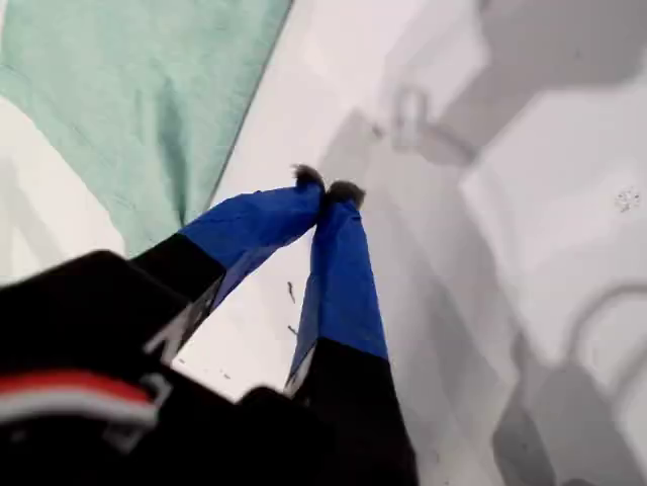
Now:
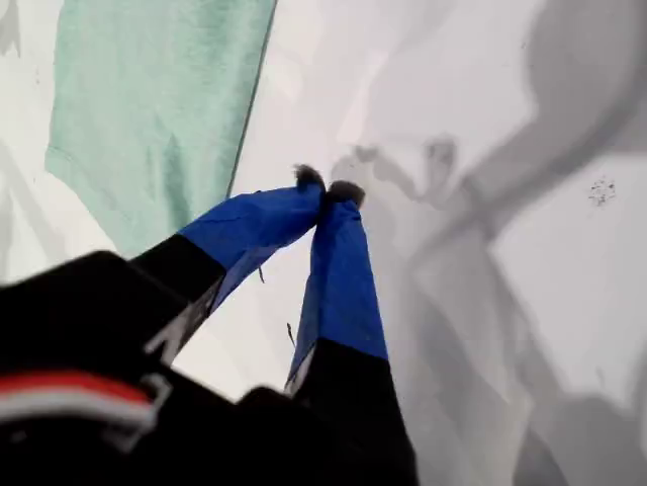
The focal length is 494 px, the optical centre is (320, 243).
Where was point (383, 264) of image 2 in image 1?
[393, 240]
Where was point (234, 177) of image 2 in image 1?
[239, 132]
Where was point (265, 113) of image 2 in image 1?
[281, 72]
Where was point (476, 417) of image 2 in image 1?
[466, 384]
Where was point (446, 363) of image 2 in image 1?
[443, 336]
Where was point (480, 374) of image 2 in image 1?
[476, 348]
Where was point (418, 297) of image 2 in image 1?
[424, 274]
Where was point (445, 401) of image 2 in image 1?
[437, 368]
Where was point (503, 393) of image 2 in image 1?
[495, 367]
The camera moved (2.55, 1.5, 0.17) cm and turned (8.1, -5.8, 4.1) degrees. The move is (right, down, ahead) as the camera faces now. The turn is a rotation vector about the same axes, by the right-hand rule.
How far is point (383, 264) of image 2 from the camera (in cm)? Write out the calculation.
Same point in image 1: (393, 240)
Lens distortion: small
Corrected for the turn = (393, 240) rotated by (-8.1, 5.8, -4.1) degrees = (448, 304)
Parallax in x = 448 - 383 = 65 px
Pixels from centre = 448 - 320 = 128 px
Depth = (focal length * move right - pixels from centre * move ahead) / parallax = (494 * 2.55 - 128 * 0.17) / 65 = (1259.7 - 21.76) / 65 = 1237.94 / 65 = 19.0 cm
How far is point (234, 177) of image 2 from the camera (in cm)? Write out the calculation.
Same point in image 1: (239, 132)
Lens distortion: small
Corrected for the turn = (239, 132) rotated by (-8.1, 5.8, -4.1) degrees = (286, 209)
Parallax in x = 286 - 234 = 52 px
Pixels from centre = 286 - 320 = -34 px
Depth = (focal length * move right - pixels from centre * move ahead) / parallax = (494 * 2.55 - (-34) * 0.17) / 52 = (1259.7 - (-5.78)) / 52 = 1265.48 / 52 = 24.3 cm
